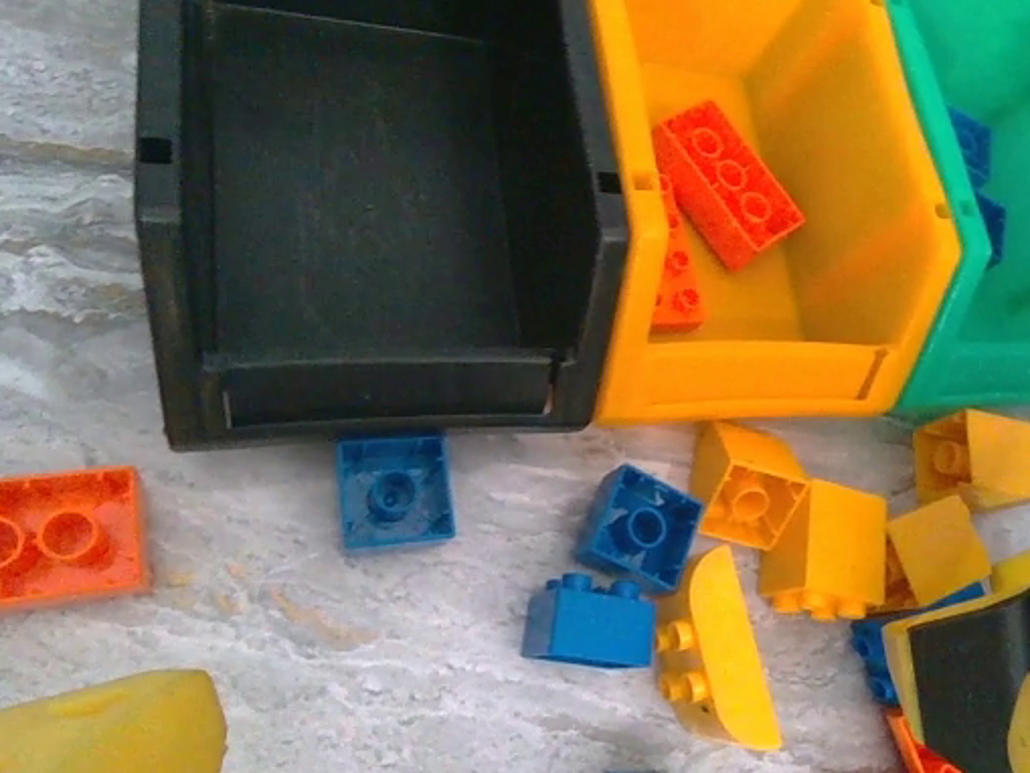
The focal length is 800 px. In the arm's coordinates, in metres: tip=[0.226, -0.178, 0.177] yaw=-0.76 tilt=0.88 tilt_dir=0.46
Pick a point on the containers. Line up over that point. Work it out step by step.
Containers: at (747, 381)
Spot straight below the gripper: (409, 717)
Offset right in the picture: about 0.097 m
Offset up in the picture: about 0.106 m
Picture right, in the arm's axes = (cos(yaw), sin(yaw)) = (cos(-0.76), sin(-0.76)) = (0.725, -0.689)
Picture up, in the arm's axes = (-sin(yaw), cos(yaw)) = (0.689, 0.725)
Move = offset right * picture right + offset up * picture up = 0.097 * (0.725, -0.689) + 0.106 * (0.689, 0.725) = (0.143, 0.010) m
New position = tip + move = (0.226, -0.178) + (0.143, 0.010) = (0.369, -0.168) m
Length of the move = sqrt(0.143^2 + 0.010^2) = 0.143 m
Already lined up (within 0.02 m)? 0.143 >= 0.02, so no
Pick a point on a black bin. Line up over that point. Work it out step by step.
Black bin: at (383, 175)
Spot straight below the gripper: (409, 717)
Offset right in the picture: about -0.025 m
Offset up in the picture: about 0.180 m
Picture right, in the arm's axes = (cos(yaw), sin(yaw)) = (cos(-0.76), sin(-0.76)) = (0.725, -0.689)
Picture up, in the arm's axes = (-sin(yaw), cos(yaw)) = (0.689, 0.725)
Move = offset right * picture right + offset up * picture up = -0.025 * (0.725, -0.689) + 0.180 * (0.689, 0.725) = (0.106, 0.148) m
New position = tip + move = (0.226, -0.178) + (0.106, 0.148) = (0.332, -0.030) m
Length of the move = sqrt(0.106^2 + 0.148^2) = 0.182 m
Already lined up (within 0.02 m)? 0.182 >= 0.02, so no
